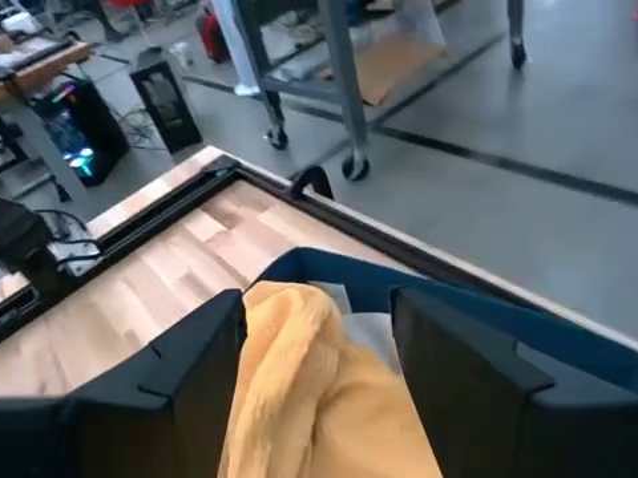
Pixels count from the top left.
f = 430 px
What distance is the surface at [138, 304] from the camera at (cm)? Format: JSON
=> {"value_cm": 60.5}
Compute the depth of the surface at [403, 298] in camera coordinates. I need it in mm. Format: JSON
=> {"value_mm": 101}
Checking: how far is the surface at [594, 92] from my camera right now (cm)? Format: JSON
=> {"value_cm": 201.2}
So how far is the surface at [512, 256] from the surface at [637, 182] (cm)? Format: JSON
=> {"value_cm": 53.9}
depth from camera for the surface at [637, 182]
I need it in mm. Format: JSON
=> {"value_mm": 1568}
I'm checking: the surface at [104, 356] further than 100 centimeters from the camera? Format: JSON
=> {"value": false}
